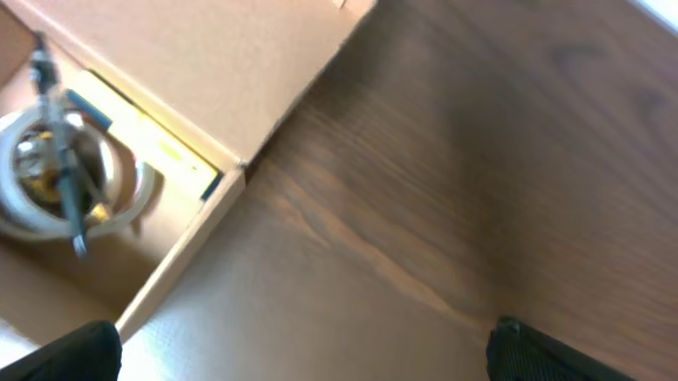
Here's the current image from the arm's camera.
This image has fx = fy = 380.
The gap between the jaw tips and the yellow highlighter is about 19.2 cm.
